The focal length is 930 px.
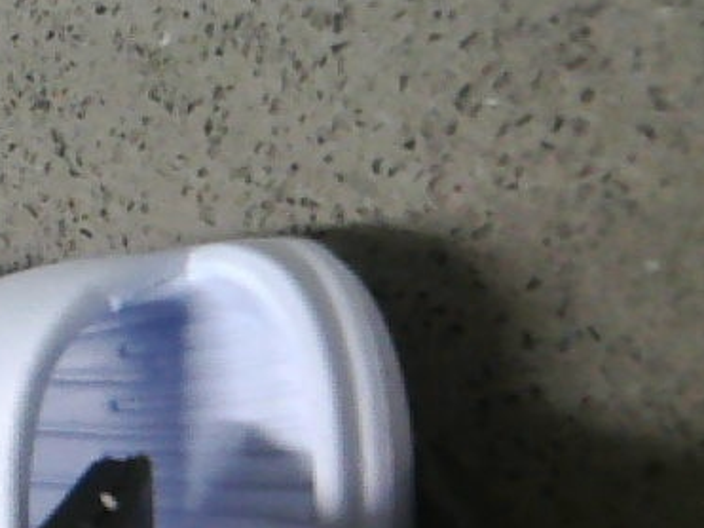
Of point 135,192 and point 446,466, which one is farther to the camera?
point 135,192

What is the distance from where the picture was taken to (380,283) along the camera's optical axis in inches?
5.88

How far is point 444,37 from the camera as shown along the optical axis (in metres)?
0.152

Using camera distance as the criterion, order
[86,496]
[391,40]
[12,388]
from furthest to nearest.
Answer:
[391,40] → [12,388] → [86,496]

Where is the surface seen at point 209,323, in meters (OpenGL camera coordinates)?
(-0.021, -0.009, -0.134)

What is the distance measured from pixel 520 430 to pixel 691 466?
0.022 m

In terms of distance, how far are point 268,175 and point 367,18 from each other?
1.24 inches

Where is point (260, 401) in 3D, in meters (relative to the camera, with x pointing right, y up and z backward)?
(-0.012, -0.019, -0.126)

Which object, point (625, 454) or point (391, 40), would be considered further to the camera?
point (391, 40)

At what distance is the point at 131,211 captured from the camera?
0.593 feet

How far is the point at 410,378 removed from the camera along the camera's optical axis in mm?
144

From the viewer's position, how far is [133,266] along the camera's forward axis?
13.5 cm

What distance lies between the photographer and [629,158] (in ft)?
0.439

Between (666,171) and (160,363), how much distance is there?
7.5 cm

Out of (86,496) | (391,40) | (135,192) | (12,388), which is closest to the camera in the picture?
(86,496)

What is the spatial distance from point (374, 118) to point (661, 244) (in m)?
0.050

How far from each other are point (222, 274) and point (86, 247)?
0.065m

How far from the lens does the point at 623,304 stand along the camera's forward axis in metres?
0.130

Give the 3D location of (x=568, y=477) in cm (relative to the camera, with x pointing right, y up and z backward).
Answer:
(2.9, -2.9, -13.0)

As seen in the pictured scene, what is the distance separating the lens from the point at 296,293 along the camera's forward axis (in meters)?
0.121

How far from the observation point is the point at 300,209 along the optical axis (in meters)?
0.160

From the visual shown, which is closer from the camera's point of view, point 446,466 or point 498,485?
point 446,466

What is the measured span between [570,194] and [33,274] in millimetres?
81
